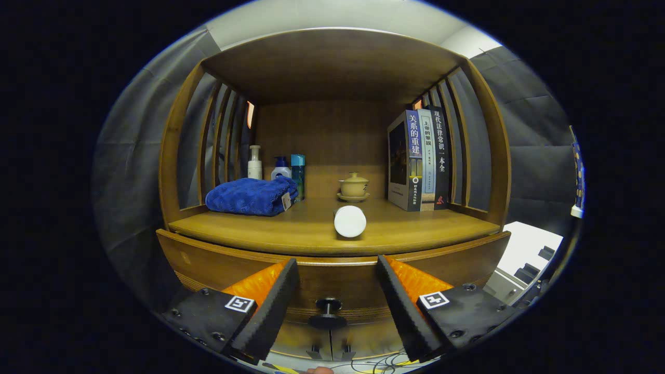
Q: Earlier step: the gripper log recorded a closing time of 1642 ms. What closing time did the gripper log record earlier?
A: The gripper log recorded a closing time of 1642 ms.
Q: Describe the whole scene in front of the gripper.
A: A wooden cabinet with slatted sides has an open shelf holding a blue towel, some bottles, a small lidded yellowish cup on a saucer, a white cylindrical object and several upright books. Below the shelf is a wooden drawer front, and dark cloth hangs around the cabinet. Two gripper jaws with orange parts and black-and-white markers reach in from the bottom.
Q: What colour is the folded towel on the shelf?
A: Blue
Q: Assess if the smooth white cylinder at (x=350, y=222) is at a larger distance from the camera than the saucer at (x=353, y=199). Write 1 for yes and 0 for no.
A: 0
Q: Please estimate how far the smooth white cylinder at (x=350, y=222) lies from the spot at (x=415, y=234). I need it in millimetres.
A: 94 millimeters
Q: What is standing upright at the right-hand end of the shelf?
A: It is a row of books with Chinese writing on their spines.
